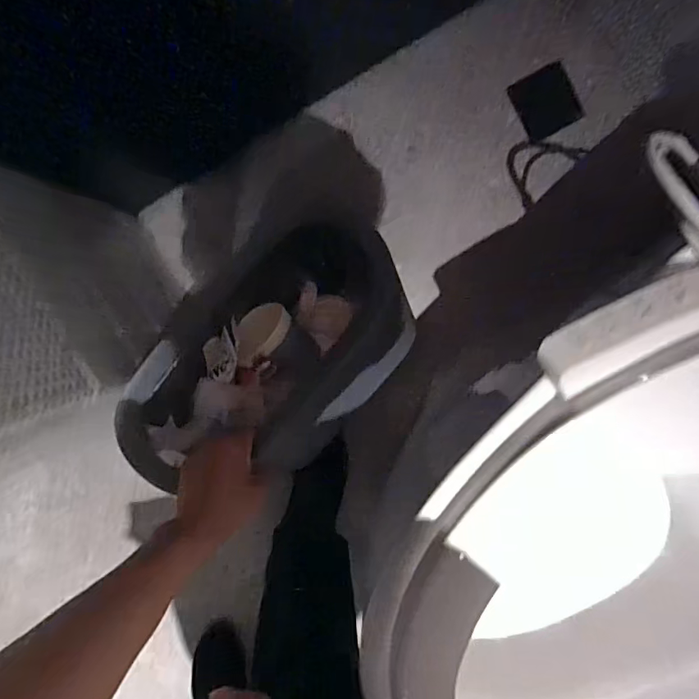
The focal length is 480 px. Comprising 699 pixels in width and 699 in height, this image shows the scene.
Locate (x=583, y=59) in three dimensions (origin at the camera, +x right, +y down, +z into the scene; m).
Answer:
(0.389, -0.482, 0.804)

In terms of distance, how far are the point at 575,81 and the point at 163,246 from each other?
2.429ft

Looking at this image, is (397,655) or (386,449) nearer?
(397,655)

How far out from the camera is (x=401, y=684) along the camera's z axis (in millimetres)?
393

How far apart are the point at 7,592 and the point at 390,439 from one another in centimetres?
68.8

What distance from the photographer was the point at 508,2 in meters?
0.801

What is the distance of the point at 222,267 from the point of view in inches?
32.61

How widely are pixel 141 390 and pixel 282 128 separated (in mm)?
542

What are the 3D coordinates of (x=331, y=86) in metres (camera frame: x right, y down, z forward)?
(-0.030, -0.430, 0.791)

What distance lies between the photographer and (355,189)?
0.811 m

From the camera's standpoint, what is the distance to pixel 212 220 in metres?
0.817

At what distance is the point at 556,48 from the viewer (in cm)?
81.2

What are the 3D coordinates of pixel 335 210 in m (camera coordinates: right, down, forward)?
(-0.023, -0.237, 0.825)

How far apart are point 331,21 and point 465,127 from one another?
0.270m

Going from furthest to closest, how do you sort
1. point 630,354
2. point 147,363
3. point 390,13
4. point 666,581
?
point 390,13
point 666,581
point 147,363
point 630,354

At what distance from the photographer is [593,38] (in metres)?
0.794

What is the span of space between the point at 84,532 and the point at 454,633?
68.3 centimetres

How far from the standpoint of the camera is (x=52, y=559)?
0.814 m

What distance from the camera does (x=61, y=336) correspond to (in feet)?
1.311

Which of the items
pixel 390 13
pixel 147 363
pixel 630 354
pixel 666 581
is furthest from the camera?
pixel 390 13

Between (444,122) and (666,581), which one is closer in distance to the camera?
(666,581)

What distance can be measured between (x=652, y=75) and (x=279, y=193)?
0.617 m
